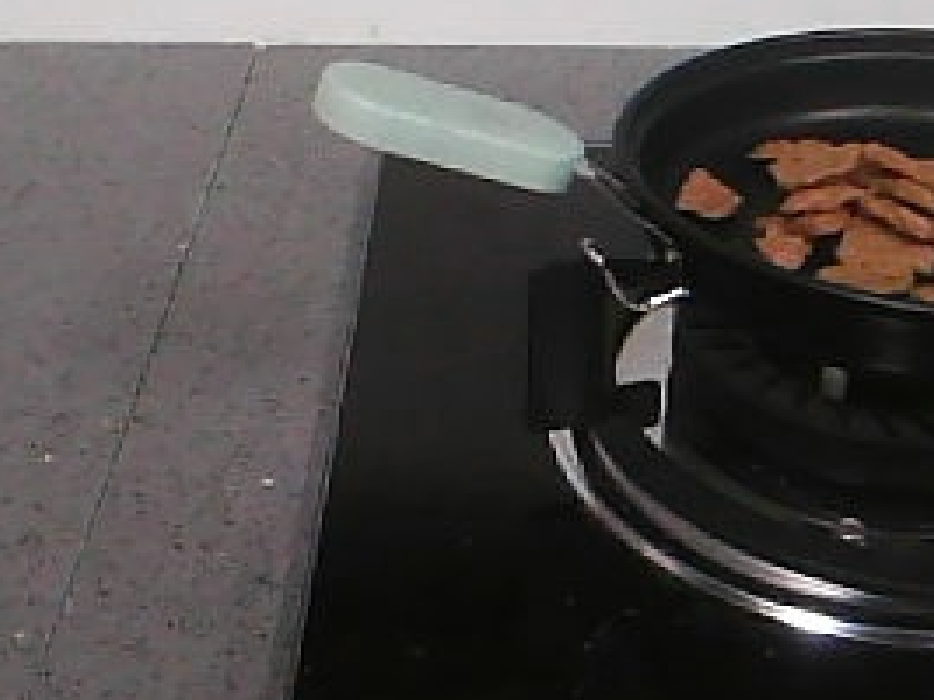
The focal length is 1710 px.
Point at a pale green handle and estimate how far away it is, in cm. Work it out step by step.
Pixel: (404, 113)
Opposite edges: (315, 92), (583, 160)
Span in pixels = sqrt((583 - 315)^2 + (160 - 92)^2) = 276 px
True span: about 6.5 cm
Distance from the camera = focal length * true span / span in pixels = 1710 * 6.5 / 276 = 40.3 cm
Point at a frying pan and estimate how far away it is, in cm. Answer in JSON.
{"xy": [925, 92], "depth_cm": 49.9}
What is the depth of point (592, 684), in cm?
39.1
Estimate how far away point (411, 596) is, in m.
0.419
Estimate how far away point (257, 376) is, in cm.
51.0
